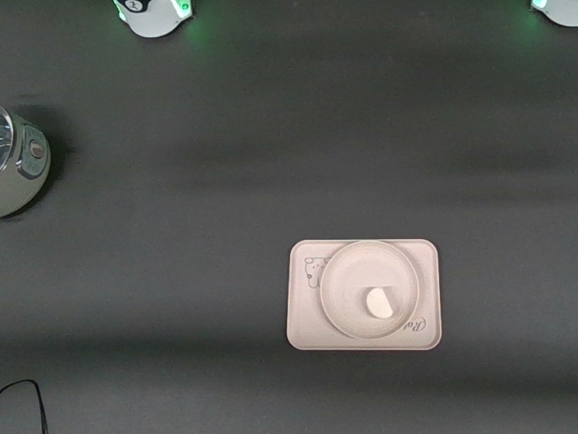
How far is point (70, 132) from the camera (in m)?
1.185
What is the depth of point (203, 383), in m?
0.982
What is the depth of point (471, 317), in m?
1.000
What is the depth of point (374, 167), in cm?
112.4
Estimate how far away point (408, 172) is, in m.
1.113
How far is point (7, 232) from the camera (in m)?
1.108
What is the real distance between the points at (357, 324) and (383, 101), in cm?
50.5
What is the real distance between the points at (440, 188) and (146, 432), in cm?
75.2
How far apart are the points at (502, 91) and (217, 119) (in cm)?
66.5
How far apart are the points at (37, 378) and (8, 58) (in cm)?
78.2
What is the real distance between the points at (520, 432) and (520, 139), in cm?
59.1
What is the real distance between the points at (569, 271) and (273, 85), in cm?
77.0
